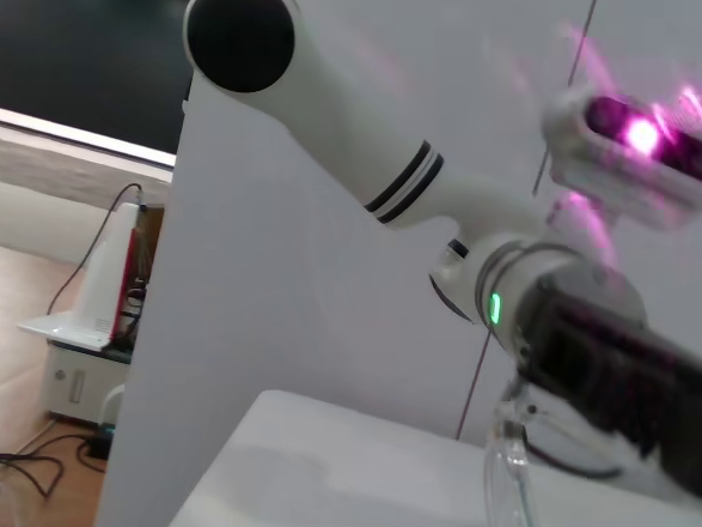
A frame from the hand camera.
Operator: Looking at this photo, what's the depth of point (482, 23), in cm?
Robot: 74.4 centimeters.
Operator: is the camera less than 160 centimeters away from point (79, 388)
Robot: No.
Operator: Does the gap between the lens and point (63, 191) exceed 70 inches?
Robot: Yes.
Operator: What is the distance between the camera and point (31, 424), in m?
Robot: 1.924 meters.
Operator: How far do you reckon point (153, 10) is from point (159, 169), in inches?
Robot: 36.2 inches.
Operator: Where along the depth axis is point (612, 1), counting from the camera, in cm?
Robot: 72.9 centimeters.
